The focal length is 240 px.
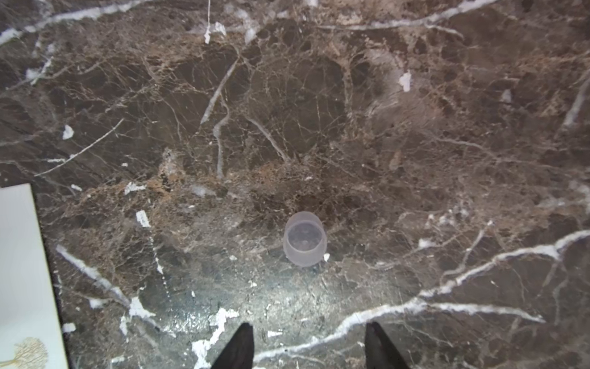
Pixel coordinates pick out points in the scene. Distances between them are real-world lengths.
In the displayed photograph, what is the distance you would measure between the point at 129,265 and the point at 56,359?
0.243ft

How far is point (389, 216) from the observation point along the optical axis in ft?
0.522

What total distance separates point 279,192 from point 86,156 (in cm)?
12.4

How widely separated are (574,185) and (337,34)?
0.185 metres

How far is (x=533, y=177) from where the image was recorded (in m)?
0.154

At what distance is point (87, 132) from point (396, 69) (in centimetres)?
20.0

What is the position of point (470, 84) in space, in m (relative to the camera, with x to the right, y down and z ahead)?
(0.114, -0.061, 0.151)

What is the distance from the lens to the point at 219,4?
0.152 metres

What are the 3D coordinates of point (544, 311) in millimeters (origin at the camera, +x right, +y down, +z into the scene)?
(174, 82, 161)

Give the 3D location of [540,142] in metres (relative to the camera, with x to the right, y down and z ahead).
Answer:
(0.164, -0.026, 0.152)

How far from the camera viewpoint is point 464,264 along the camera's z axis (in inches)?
6.31

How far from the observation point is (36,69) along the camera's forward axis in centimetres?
15.8

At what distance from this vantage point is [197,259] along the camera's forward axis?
0.165 metres

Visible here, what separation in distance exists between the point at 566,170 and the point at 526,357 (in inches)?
4.90

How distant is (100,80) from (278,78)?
0.363 feet

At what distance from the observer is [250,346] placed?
3.46 inches

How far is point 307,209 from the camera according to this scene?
160 mm

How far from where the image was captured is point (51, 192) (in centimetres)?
16.4
